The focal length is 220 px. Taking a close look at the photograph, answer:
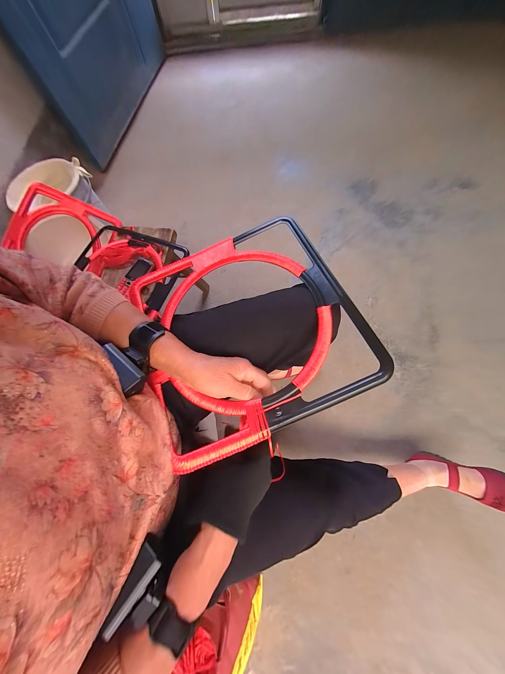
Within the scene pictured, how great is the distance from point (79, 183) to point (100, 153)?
440 mm

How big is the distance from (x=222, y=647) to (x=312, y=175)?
2.016m

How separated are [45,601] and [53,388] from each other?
13.9 centimetres

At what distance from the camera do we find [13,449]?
0.151 meters

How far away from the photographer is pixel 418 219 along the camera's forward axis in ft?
3.299

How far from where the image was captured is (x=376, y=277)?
91.4cm

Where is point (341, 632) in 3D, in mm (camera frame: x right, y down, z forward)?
(247, 820, 599)

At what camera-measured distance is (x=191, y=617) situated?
8.48 inches

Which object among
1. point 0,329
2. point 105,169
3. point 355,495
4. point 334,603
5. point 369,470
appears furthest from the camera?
point 105,169

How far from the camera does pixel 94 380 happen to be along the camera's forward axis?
0.707 feet

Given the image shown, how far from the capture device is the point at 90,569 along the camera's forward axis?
0.534 feet

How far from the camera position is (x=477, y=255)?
2.948 feet

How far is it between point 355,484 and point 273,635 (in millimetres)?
548

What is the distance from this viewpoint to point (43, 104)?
0.946 metres

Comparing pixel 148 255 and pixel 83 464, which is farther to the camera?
pixel 148 255

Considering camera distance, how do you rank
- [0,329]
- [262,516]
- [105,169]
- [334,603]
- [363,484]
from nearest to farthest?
[0,329] → [262,516] → [363,484] → [334,603] → [105,169]

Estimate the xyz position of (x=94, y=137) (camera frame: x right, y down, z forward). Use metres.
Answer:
(-0.848, -1.069, 1.151)

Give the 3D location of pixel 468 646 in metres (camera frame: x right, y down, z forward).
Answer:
(0.579, 0.830, 0.578)

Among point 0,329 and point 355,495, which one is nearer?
point 0,329

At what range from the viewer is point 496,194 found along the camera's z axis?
3.261ft

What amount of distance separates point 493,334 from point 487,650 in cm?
93.8

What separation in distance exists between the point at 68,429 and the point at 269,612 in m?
0.856

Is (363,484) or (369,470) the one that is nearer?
(363,484)
